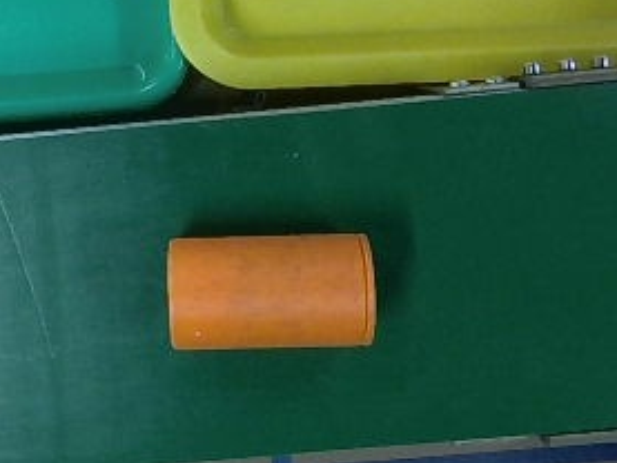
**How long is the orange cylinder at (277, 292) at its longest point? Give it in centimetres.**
Maybe 8.2 centimetres.

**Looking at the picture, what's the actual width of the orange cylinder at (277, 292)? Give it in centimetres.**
Around 4.5 centimetres across.

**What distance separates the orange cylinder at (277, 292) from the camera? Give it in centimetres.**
That's 41.1 centimetres.

